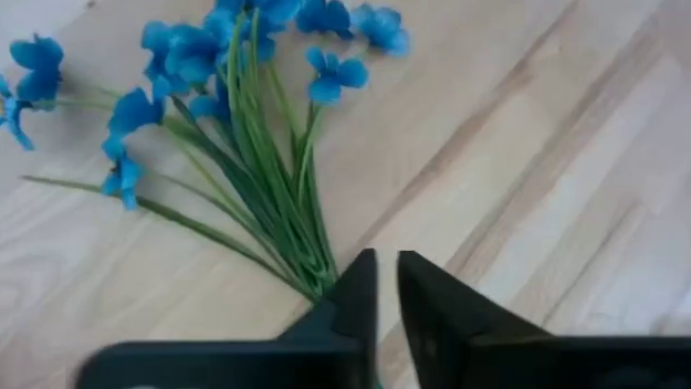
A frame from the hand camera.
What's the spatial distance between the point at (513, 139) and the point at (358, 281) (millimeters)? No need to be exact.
186 mm
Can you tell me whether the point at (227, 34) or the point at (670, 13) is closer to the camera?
the point at (227, 34)
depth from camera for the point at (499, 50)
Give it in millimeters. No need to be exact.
231 mm
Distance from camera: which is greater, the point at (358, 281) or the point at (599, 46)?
the point at (599, 46)
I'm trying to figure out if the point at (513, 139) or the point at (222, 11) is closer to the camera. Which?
the point at (222, 11)
